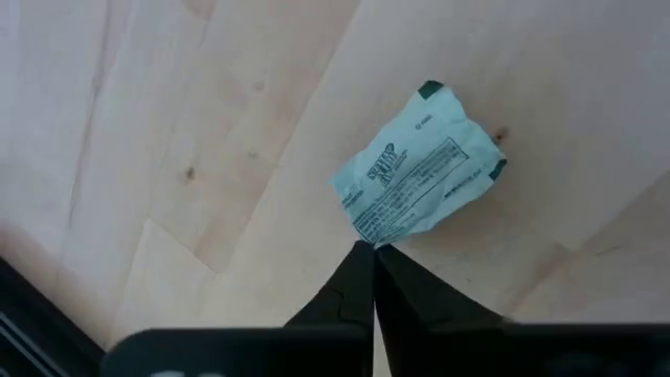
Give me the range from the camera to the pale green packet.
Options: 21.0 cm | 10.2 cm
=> 10.2 cm
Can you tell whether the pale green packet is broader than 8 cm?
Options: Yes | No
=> No
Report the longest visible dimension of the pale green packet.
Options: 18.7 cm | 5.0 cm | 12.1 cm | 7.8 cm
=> 5.0 cm
